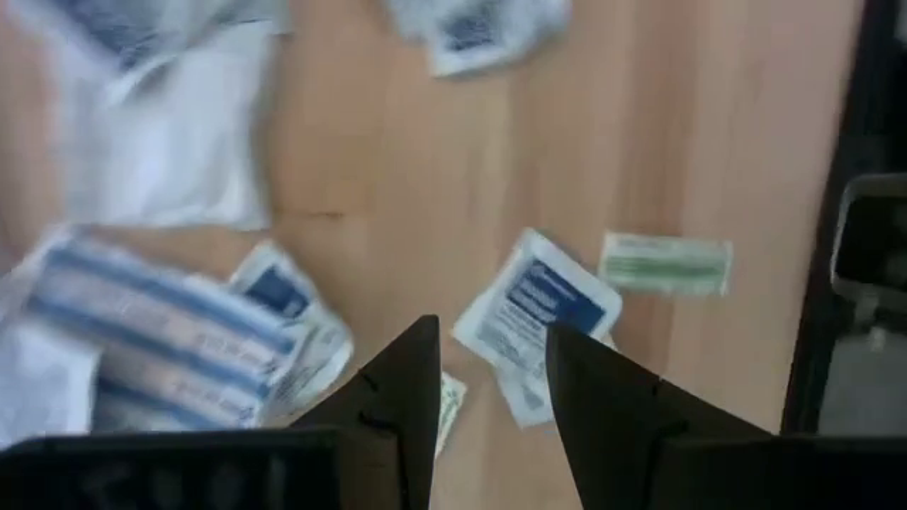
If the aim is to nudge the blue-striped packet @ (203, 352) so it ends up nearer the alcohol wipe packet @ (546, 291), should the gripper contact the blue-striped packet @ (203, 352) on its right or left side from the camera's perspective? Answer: left
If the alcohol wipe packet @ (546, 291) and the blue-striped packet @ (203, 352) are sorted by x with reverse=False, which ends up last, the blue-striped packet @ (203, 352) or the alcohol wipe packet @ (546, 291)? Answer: the alcohol wipe packet
